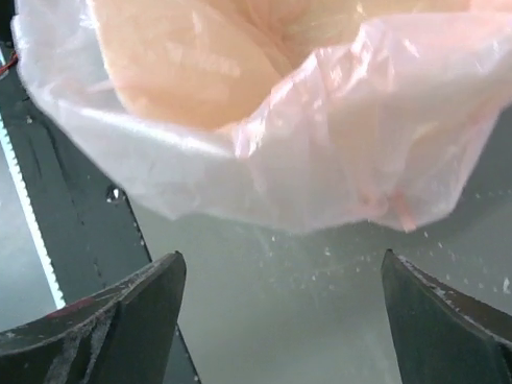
Q: To center the gripper on the rail at x=74, y=215, go left or right? Tell me briefly.
A: left
Q: Is the rail at x=74, y=215 still farther away than 52 cm along the line the tool tip is pointing? (Y/N)
A: N
